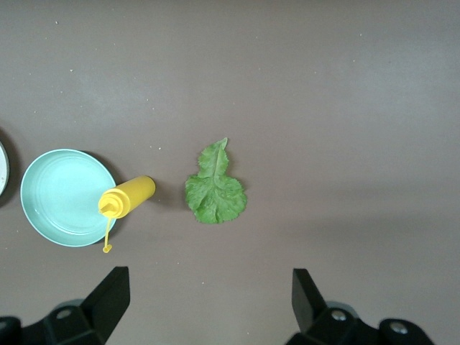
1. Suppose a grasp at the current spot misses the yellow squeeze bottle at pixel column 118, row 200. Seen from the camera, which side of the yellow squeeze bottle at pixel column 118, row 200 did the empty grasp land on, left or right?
Right.
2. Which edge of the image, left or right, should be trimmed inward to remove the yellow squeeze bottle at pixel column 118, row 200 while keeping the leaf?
Left.
